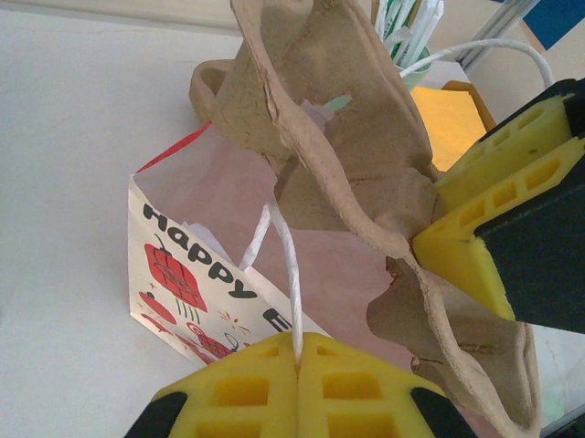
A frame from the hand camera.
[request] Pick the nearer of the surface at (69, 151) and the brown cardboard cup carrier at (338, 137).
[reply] The brown cardboard cup carrier at (338, 137).
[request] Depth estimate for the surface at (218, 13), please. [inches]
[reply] 24.3 in.
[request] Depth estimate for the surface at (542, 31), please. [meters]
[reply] 0.748 m.
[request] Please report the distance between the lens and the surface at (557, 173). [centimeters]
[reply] 9.7 cm.
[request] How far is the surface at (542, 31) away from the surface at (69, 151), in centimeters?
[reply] 90.9 cm.
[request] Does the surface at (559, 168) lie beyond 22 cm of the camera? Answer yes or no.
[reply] No.
